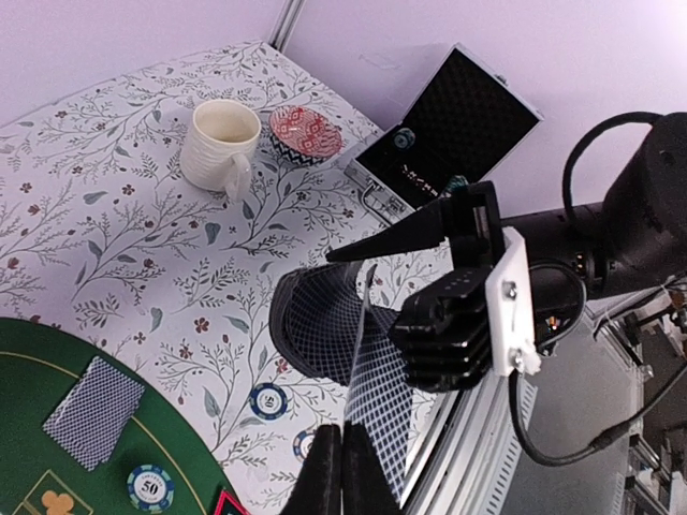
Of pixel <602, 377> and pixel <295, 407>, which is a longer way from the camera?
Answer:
Pixel <602, 377> is the farther one.
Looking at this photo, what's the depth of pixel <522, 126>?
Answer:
Maybe 570 millimeters.
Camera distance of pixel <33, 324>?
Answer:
Roughly 272 millimeters.
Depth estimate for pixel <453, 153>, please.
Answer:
I'd estimate 682 millimeters.
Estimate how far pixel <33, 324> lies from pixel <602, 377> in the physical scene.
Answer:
Around 981 millimeters, point to point.
